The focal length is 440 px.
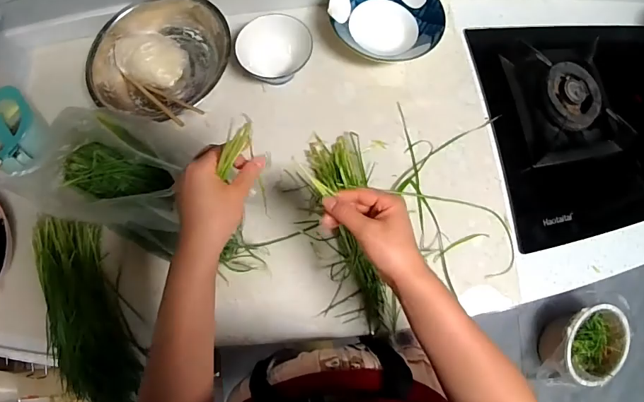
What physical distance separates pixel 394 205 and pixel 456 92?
1.320ft

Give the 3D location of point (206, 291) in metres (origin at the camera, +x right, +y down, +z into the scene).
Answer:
(-0.105, 0.086, 0.389)

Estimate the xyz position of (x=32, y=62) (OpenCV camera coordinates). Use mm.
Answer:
(-636, -282, 768)

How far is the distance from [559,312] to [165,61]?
59.60 inches

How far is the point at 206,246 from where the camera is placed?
0.386m

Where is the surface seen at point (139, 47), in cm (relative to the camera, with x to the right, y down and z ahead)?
(-31.8, -26.1, 67.6)

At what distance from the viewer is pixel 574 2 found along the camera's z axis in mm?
775

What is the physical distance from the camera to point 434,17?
70.1 cm

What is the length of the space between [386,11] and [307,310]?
1.881ft

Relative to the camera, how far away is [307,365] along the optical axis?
52.1 centimetres

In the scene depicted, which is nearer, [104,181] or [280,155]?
[104,181]

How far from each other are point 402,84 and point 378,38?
96 millimetres

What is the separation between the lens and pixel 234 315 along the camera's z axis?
0.659 metres

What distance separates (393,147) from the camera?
28.07 inches

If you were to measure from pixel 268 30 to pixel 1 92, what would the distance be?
1.725ft

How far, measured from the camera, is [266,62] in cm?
71.4

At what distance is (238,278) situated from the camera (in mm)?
655

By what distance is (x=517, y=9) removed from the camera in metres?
0.769

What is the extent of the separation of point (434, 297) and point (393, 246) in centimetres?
6.6
